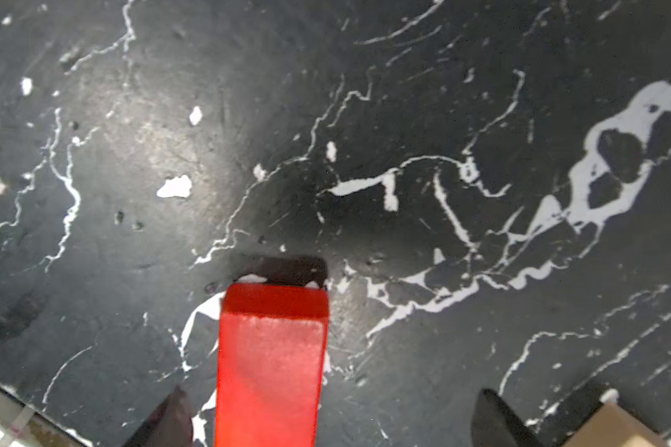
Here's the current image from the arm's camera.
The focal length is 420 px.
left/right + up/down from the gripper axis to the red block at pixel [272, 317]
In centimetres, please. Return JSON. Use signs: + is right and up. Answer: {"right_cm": -1.8, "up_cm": 0.6}
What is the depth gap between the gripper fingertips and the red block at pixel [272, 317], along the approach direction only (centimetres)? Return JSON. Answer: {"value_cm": 2.1}
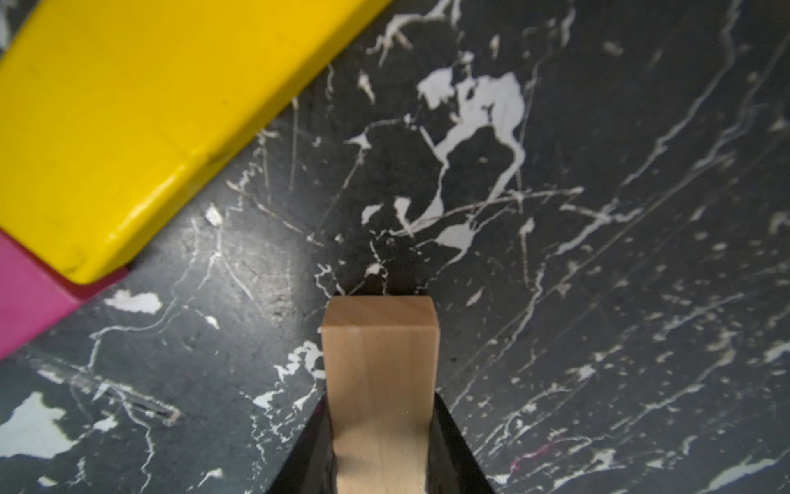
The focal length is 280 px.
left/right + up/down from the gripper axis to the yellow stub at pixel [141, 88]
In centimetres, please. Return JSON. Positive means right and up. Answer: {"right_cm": -4.0, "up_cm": 9.0}
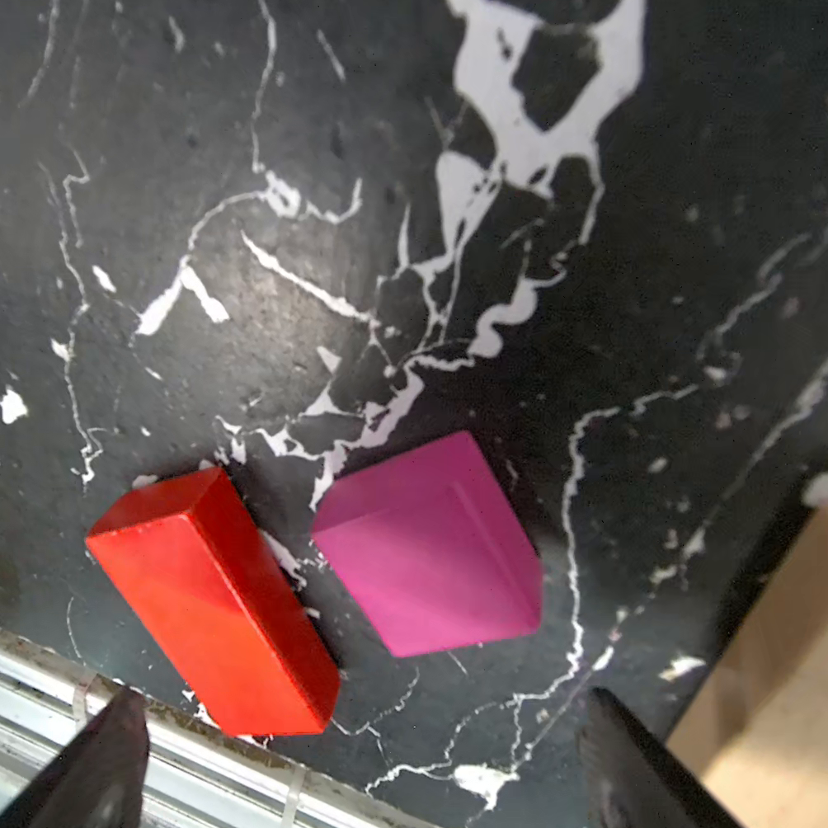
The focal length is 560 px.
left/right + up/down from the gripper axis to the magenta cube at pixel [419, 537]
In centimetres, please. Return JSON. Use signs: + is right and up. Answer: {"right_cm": 0.8, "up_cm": 3.0}
